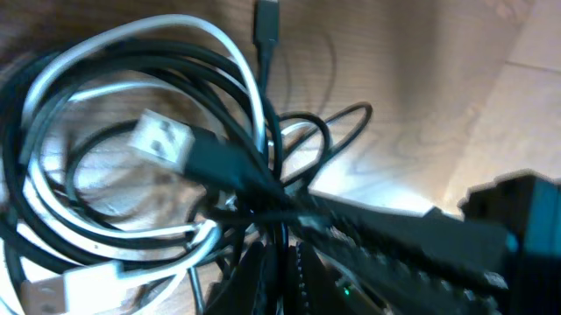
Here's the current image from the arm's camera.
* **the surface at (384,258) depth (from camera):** 4 in
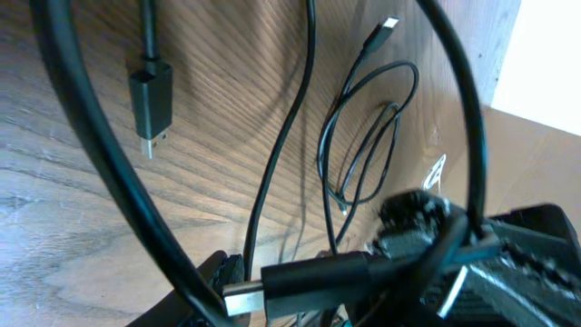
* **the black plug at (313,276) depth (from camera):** 3 in
